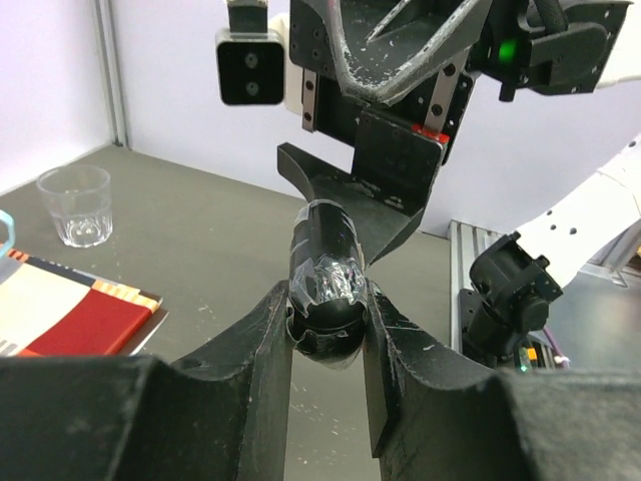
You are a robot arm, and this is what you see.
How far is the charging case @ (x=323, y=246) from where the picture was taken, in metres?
0.122
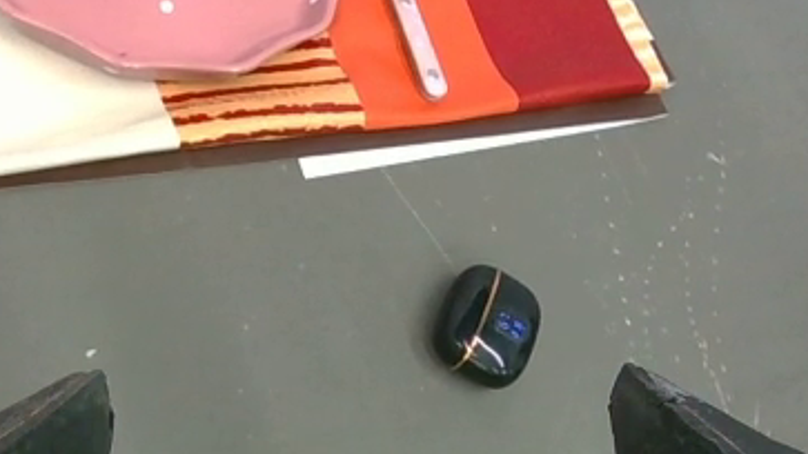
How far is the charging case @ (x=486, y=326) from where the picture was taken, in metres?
0.377
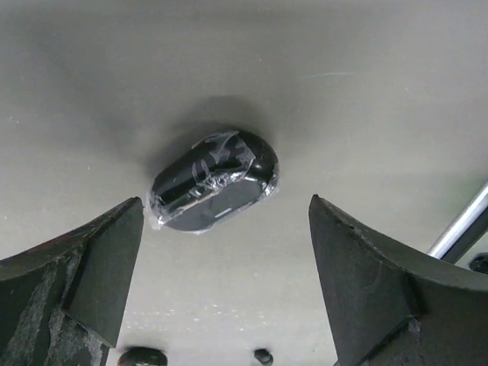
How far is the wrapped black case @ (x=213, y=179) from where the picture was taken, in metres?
0.140
